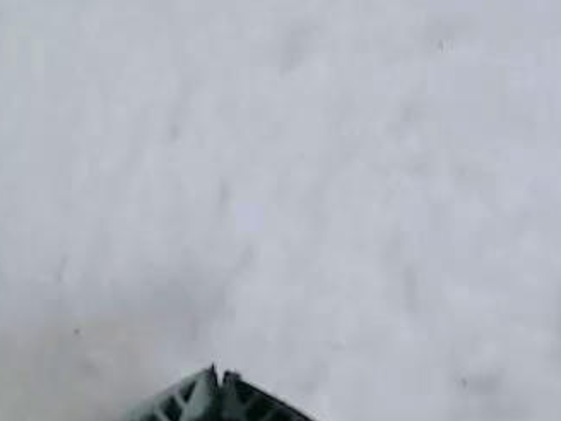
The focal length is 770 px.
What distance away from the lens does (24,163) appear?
16.6 centimetres

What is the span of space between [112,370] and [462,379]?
0.07m

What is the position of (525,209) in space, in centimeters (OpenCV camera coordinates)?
(5.2, 0.0, 16.7)

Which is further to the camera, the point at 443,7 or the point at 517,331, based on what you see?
the point at 443,7

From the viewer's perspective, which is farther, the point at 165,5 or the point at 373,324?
the point at 165,5

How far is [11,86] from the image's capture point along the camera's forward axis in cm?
17.2

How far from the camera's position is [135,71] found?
6.85 inches

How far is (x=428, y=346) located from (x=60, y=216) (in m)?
0.08

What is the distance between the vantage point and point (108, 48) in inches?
6.91

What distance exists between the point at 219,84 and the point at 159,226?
3.5 centimetres

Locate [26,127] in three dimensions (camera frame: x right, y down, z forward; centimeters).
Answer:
(-5.5, -1.8, 16.8)

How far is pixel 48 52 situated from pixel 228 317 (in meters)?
0.07

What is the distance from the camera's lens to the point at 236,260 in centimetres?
16.0

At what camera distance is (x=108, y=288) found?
157 mm

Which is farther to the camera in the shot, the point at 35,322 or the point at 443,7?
the point at 443,7

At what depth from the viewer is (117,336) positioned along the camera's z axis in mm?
154

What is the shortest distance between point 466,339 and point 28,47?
0.376 feet

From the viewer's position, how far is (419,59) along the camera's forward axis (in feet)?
0.58

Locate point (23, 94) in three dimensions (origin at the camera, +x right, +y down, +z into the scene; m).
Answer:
(-0.057, -0.025, 0.171)

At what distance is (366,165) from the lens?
16.9cm

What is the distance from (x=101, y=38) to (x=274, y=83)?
0.04 meters
